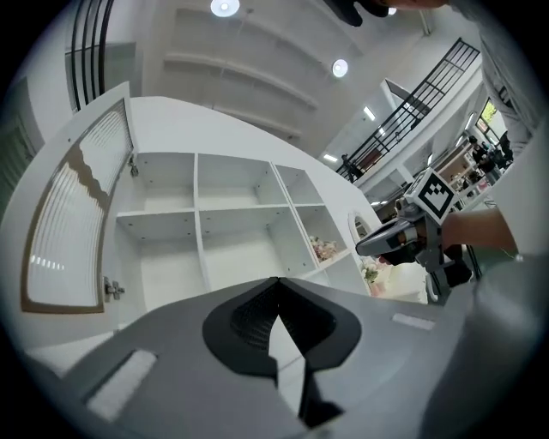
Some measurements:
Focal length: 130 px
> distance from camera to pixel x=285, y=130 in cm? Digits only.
404.6
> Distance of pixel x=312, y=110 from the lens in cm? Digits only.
363.5
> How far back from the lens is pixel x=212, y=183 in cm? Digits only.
68.5
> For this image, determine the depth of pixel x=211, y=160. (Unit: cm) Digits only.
55.9
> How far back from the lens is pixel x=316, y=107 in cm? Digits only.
355.2
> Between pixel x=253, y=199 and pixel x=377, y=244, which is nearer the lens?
pixel x=377, y=244
